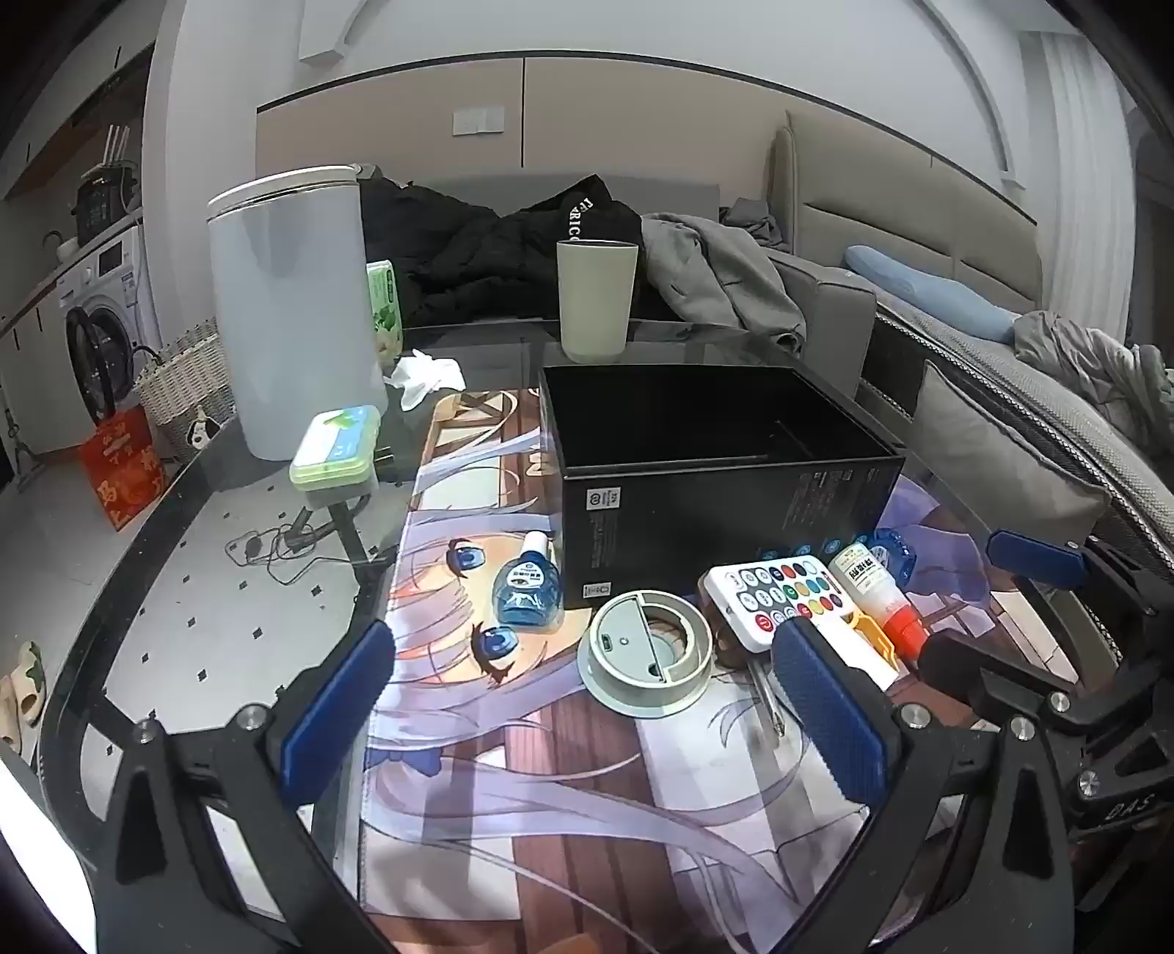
Considering only width, is the blue bottle located at 527,588 narrow enough to pass between fingers opened to 6 centimetres? Write 1 for yes and 0 for no. Answer: 1
Imagine sliding the blue bottle located at 527,588 to where the black box located at 695,494 is: how far left/right, up/down and forward/back does it go, by the camera's axes? Answer: right: 6.8 centimetres; up: 4.1 centimetres; back: 1.6 centimetres
